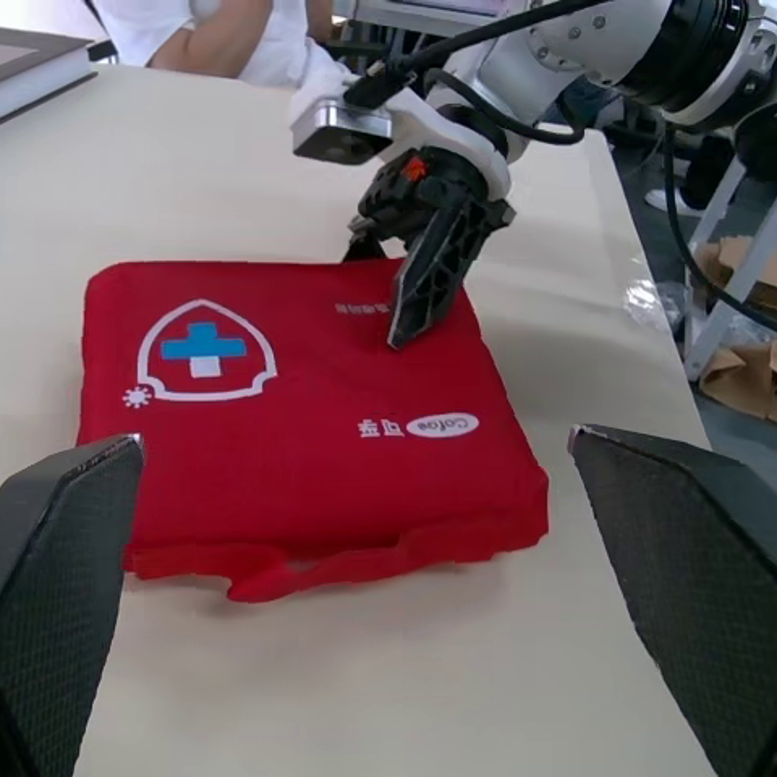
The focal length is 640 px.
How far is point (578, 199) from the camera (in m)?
0.52
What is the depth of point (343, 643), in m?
0.22
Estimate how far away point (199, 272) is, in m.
0.30
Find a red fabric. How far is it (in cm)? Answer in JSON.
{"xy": [272, 489], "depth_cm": 21.5}
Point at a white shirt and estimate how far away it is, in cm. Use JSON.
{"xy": [140, 25], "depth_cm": 94.2}
